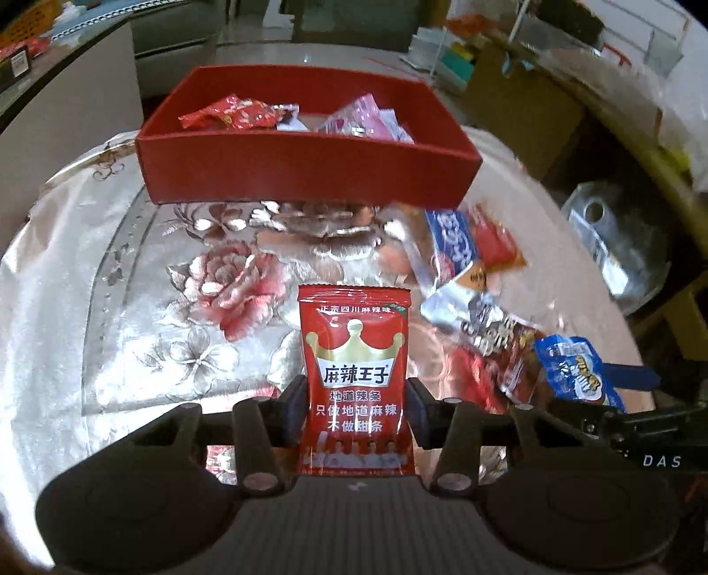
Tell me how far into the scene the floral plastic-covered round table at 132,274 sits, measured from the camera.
7.9 inches.
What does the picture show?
A black gripper reaches around a red snack packet on a table with a shiny floral cover, with other packets and an open red box of wrapped items nearby.
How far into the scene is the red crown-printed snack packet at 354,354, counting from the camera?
6.2 inches.
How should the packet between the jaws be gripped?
Gently by its sides, without crushing it.
